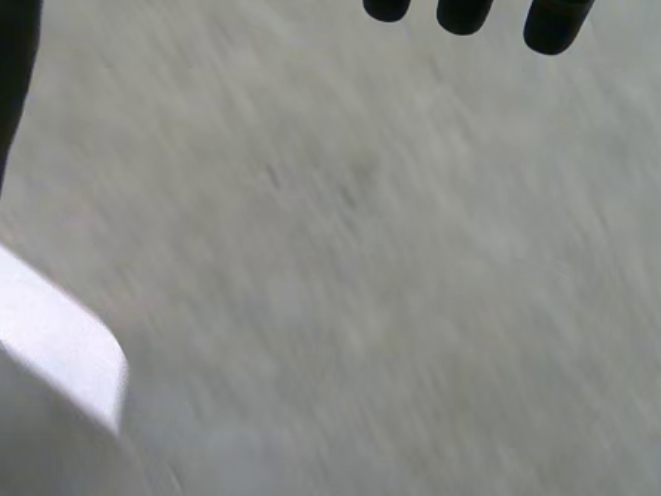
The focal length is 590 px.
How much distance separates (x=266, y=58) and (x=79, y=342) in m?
0.288

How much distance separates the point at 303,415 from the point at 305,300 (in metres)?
0.129

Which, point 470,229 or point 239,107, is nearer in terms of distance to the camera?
point 239,107

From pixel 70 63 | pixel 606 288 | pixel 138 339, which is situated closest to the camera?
pixel 70 63

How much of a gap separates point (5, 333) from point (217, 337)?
215 millimetres

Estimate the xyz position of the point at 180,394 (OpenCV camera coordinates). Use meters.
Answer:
(-0.151, 0.147, 0.580)

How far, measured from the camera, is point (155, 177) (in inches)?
20.13

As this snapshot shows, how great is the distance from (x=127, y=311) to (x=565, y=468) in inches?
21.34

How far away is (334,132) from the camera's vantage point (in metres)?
0.539

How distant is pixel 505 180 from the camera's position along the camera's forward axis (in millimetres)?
593

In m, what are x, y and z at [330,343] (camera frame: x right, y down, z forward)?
(-0.001, 0.097, 0.602)

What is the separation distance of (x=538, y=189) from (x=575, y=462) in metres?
0.345

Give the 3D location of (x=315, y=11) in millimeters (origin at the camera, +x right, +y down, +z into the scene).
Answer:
(-13, -206, 503)

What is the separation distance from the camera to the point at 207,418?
0.594 metres

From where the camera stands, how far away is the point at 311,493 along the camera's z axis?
65.2cm

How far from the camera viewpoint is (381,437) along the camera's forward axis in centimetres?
65.1

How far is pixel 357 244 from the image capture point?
577 mm

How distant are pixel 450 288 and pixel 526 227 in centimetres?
9.8

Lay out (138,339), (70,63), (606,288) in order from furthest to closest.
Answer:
1. (606,288)
2. (138,339)
3. (70,63)

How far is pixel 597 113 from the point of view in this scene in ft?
1.952

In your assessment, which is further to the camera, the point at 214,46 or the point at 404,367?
the point at 404,367

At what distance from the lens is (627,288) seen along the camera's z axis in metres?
0.666
